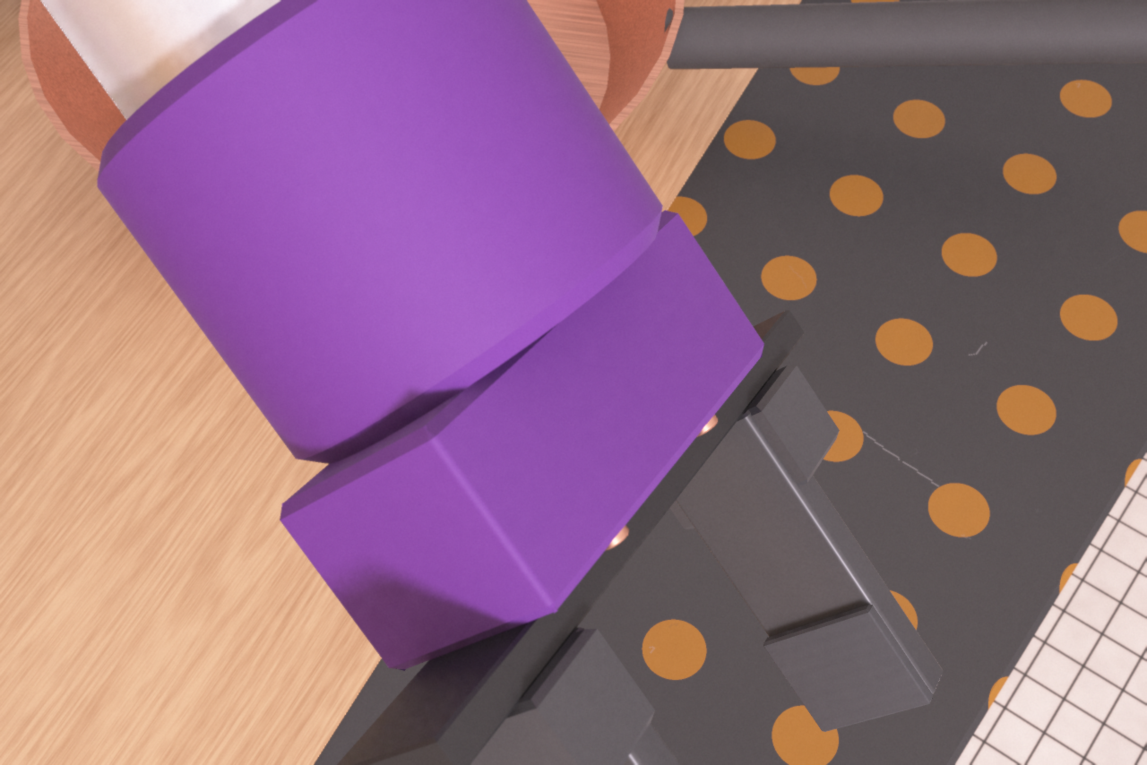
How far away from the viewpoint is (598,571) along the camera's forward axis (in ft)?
0.698

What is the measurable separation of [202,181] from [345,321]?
26mm

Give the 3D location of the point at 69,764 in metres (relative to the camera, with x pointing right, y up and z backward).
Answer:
(-0.145, -0.110, -0.427)

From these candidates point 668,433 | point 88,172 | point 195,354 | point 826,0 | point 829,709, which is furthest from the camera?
point 826,0

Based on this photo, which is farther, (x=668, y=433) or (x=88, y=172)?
(x=88, y=172)

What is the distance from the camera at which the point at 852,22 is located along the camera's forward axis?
0.507 m

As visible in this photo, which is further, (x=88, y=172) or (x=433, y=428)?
(x=88, y=172)

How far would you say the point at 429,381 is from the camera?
19.8 centimetres

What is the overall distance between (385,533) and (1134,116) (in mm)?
443

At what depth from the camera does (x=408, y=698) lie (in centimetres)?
20.3

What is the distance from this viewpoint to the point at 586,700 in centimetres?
19.7

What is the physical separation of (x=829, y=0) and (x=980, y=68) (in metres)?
0.067

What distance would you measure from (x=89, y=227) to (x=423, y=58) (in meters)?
0.372

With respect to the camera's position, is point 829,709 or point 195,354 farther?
point 195,354

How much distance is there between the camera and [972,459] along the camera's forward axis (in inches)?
18.83

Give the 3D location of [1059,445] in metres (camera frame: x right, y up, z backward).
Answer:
(0.158, -0.021, -0.481)

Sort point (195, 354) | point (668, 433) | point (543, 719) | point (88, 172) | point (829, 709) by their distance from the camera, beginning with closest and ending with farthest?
point (543, 719) < point (668, 433) < point (829, 709) < point (195, 354) < point (88, 172)

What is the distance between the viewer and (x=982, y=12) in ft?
1.630

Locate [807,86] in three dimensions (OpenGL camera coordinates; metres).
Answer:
(0.090, 0.113, -0.567)

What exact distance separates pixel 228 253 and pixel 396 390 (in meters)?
0.029

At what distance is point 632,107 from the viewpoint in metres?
0.501

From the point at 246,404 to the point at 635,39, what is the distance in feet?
0.648

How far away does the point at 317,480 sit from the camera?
21.0 centimetres
